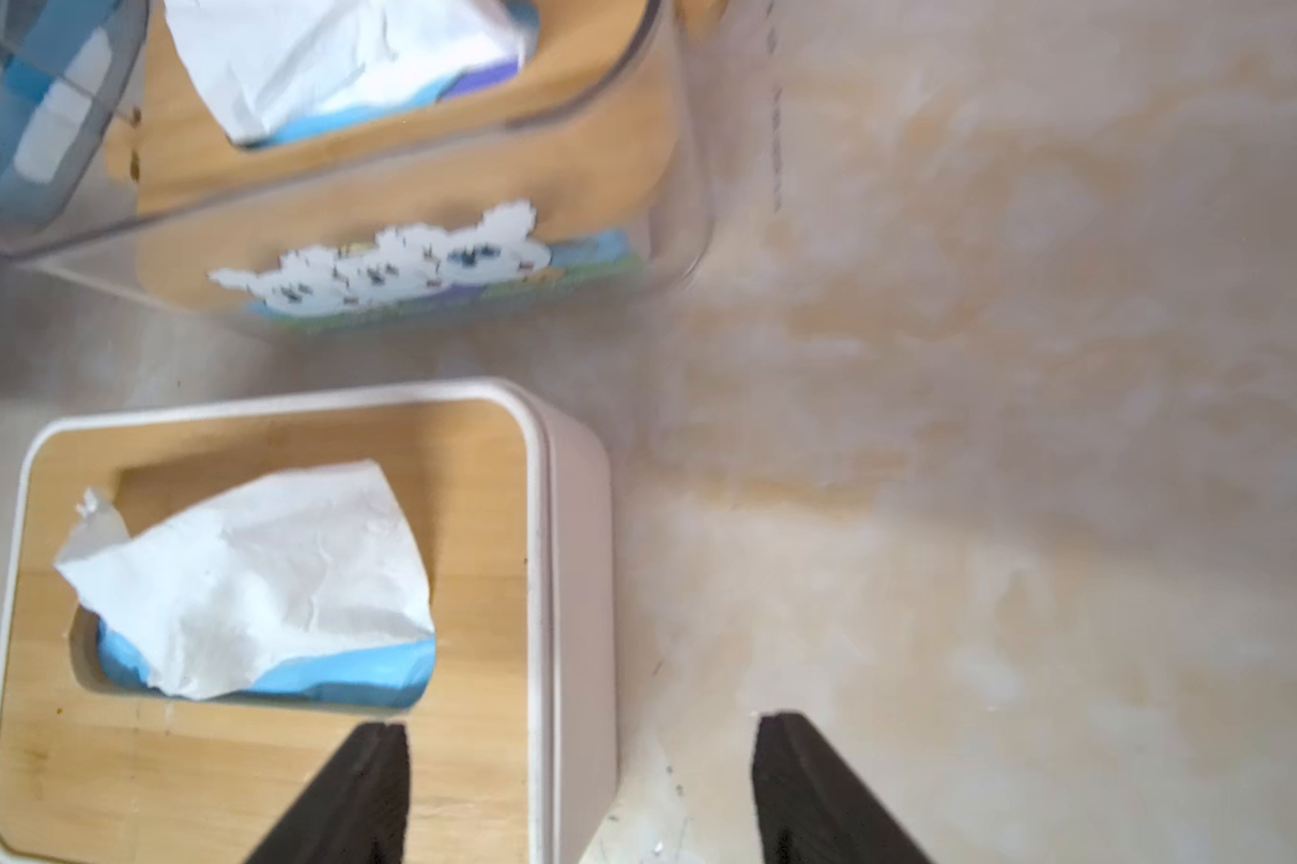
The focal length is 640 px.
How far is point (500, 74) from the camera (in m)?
0.173
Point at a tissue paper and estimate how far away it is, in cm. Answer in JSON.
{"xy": [283, 570], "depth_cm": 14.5}
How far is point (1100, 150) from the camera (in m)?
0.184
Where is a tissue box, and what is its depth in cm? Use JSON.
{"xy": [137, 788], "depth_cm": 17.2}
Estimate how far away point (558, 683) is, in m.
0.149
